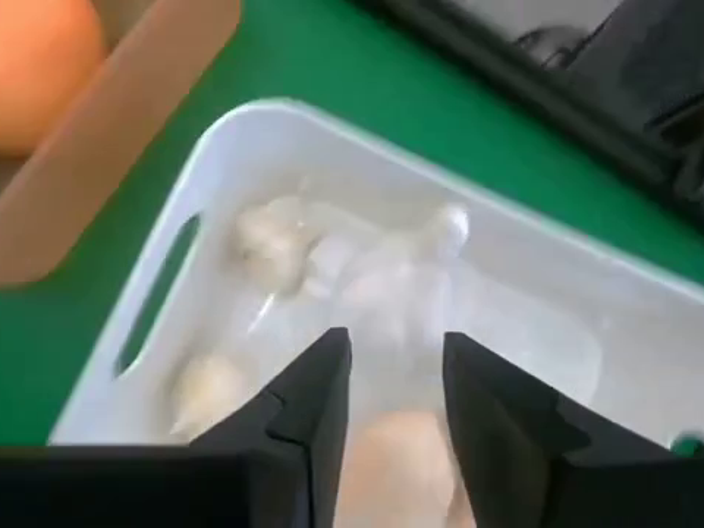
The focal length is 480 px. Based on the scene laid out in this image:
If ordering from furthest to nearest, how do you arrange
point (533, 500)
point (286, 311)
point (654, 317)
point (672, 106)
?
point (672, 106), point (286, 311), point (654, 317), point (533, 500)

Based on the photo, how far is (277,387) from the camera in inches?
2.94

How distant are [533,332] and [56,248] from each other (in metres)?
0.208

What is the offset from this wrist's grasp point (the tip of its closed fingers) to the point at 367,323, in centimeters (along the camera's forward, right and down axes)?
(9.9, -0.4, 0.7)

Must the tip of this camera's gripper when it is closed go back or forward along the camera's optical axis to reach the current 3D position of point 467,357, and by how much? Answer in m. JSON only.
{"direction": "back", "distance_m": 0.018}

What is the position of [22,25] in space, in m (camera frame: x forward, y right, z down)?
(0.166, -0.116, -0.084)

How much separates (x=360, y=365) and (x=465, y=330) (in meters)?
0.050

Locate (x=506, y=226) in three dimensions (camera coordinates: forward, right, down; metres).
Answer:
(0.145, 0.047, -0.011)

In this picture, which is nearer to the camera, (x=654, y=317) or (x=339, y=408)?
(x=339, y=408)

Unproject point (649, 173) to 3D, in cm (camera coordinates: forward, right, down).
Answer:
(21.8, 13.7, -4.2)

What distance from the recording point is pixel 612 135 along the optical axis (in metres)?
0.219

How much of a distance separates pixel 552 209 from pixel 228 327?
16.0 centimetres

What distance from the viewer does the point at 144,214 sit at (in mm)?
215

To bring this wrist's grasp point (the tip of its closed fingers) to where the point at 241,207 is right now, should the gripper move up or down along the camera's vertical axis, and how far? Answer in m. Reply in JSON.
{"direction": "up", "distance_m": 0.040}

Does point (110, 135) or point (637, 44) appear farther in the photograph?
point (637, 44)

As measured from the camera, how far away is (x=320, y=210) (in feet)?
0.686

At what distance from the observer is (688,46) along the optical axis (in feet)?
0.788

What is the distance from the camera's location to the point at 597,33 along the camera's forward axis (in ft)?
0.772

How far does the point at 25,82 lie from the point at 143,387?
118 mm

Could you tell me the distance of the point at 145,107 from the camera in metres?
0.190

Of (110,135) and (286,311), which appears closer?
(110,135)

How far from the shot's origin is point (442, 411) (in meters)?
0.205

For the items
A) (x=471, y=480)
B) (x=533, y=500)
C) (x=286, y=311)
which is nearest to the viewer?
(x=533, y=500)

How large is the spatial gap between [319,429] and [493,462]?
3.3 cm

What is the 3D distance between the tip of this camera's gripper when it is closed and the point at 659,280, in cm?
9.0

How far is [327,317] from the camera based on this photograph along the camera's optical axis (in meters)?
0.208

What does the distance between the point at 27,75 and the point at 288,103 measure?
10.3cm
